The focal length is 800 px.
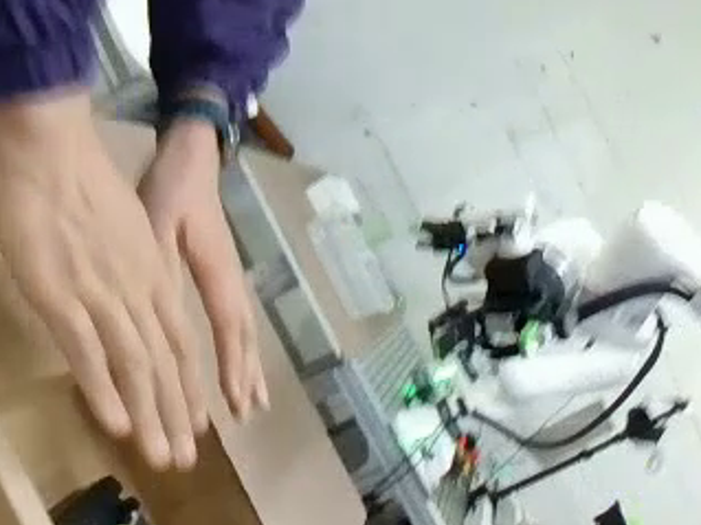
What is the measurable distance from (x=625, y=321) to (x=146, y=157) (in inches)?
23.75

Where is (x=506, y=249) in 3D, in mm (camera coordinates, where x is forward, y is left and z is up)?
(847, -168, 15)

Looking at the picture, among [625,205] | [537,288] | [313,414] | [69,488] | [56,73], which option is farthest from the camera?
[625,205]

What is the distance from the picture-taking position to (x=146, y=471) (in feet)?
1.946

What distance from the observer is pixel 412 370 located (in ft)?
8.198

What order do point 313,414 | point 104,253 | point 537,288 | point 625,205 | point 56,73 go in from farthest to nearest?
point 625,205, point 313,414, point 537,288, point 104,253, point 56,73

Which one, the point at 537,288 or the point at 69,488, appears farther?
the point at 537,288

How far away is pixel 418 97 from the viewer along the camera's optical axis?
11.047ft

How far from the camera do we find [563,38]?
10.640ft

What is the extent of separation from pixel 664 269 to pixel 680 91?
2686 mm

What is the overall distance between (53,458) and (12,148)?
0.274 meters

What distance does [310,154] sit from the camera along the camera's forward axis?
11.401 ft

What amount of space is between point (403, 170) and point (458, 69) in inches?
19.60

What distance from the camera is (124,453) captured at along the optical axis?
1.956 ft

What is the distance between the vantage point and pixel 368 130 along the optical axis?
342.1 cm

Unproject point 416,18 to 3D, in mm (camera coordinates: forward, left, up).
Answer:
(3331, -287, 1054)

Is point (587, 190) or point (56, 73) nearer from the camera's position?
point (56, 73)

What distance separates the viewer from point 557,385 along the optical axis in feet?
6.108

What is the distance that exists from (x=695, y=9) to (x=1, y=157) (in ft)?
11.247

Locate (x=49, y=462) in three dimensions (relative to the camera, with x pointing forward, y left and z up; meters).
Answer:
(0.516, 0.209, -0.138)

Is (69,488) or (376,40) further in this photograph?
(376,40)

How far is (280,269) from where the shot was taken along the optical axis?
1.940 m

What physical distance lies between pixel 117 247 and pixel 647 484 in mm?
3485
